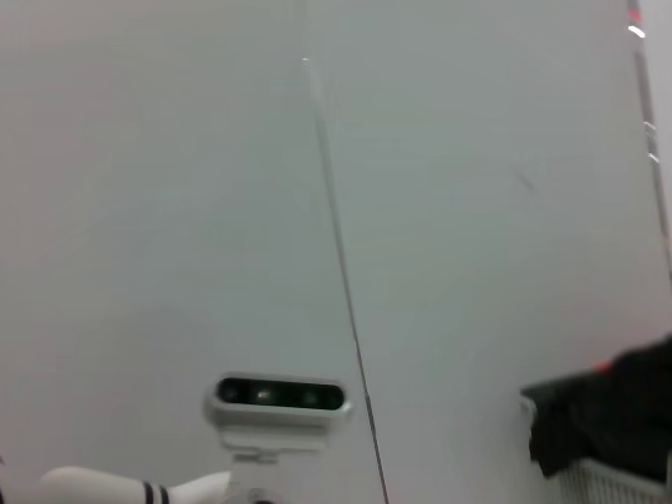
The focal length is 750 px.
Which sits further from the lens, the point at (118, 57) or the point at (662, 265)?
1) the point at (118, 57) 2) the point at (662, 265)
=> 2
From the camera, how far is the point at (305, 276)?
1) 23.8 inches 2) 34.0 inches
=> 2
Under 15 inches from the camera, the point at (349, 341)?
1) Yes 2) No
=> 2
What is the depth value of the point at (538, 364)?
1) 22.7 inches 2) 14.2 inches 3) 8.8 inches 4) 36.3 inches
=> 4
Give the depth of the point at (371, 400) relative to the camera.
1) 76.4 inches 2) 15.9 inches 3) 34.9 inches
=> 3
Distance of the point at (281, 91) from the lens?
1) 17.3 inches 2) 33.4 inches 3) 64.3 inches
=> 2
